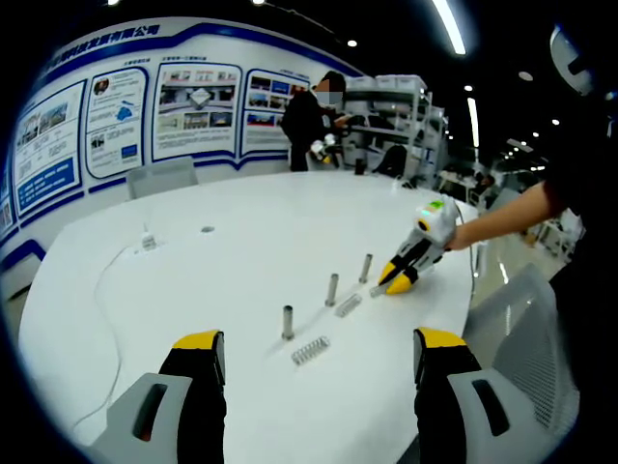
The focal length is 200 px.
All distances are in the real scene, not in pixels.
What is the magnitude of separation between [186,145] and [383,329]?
2226mm

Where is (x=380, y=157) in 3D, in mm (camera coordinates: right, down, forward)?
(851, -1039, 2435)

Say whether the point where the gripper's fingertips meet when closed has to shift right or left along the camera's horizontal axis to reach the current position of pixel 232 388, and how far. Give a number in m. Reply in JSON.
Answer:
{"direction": "left", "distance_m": 0.099}

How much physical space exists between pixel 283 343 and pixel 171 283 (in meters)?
0.24

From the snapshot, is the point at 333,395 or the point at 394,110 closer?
the point at 333,395

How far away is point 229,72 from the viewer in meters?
1.53

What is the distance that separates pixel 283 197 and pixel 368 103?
3395mm

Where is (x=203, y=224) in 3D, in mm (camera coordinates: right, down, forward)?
(-322, -35, 524)

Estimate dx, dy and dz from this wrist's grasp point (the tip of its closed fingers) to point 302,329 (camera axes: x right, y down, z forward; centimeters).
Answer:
(-2.2, 7.2, 15.5)

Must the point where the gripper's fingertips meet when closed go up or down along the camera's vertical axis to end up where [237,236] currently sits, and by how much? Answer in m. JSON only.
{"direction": "up", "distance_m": 0.060}

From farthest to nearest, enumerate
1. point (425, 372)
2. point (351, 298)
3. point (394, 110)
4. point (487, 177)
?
1. point (487, 177)
2. point (394, 110)
3. point (351, 298)
4. point (425, 372)

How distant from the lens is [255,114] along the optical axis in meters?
2.02

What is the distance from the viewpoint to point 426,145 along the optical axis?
2707 mm

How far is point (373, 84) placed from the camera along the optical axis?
207.0cm

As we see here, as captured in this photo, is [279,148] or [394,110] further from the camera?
[394,110]

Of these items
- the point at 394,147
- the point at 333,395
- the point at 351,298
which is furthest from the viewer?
the point at 394,147

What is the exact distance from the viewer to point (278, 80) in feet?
6.48

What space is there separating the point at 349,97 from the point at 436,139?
1.63 m

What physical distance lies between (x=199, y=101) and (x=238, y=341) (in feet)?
7.33

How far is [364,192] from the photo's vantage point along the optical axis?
1034mm

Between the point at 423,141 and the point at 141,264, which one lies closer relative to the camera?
the point at 141,264

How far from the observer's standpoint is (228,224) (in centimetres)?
53.9

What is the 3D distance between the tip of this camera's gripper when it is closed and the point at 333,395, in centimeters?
14.0

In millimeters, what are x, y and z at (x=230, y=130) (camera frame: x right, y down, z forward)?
(-941, -1179, 1903)

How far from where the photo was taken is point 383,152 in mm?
2437

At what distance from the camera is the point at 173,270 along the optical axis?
33.6 centimetres

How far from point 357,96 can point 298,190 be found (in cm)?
254.1
